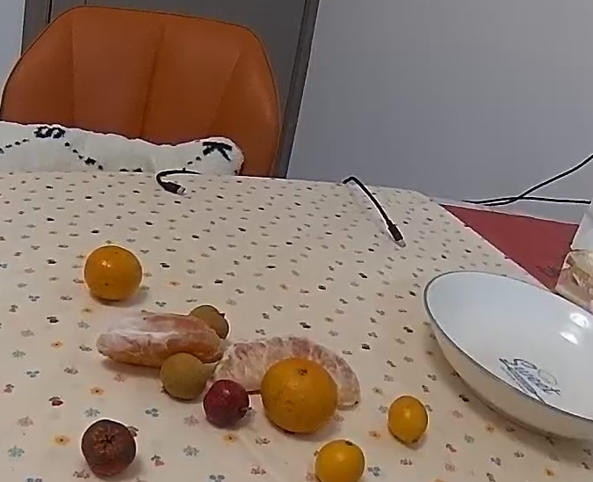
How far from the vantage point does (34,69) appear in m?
1.023

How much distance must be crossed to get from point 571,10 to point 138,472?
1.239 metres

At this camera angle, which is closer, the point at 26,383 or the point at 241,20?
the point at 26,383

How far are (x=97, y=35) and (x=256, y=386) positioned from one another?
2.937 ft

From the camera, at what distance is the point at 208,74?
1104 mm

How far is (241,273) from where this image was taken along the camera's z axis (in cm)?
52.0

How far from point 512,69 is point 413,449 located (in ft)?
3.810

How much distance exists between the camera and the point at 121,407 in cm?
33.3

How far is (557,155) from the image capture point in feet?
4.047

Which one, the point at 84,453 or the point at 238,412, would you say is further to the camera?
the point at 238,412

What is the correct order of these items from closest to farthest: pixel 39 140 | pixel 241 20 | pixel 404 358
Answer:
pixel 404 358 → pixel 39 140 → pixel 241 20

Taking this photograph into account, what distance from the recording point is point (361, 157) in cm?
182.9

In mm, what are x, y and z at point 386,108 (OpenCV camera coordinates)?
(248, -355, 1721)

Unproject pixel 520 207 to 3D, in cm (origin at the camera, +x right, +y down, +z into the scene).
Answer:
(47.1, -8.3, 131.6)

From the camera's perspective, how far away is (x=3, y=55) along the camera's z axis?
165.0 cm

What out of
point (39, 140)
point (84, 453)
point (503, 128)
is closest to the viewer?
point (84, 453)

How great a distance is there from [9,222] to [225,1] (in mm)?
1532

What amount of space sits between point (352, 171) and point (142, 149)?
922 millimetres

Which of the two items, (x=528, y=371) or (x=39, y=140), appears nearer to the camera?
(x=528, y=371)

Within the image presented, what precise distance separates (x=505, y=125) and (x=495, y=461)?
43.85 inches

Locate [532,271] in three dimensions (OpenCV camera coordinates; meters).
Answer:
(0.274, 0.026, 0.722)

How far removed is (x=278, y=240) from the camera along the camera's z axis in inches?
23.80

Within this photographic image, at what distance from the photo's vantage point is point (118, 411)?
32.8cm
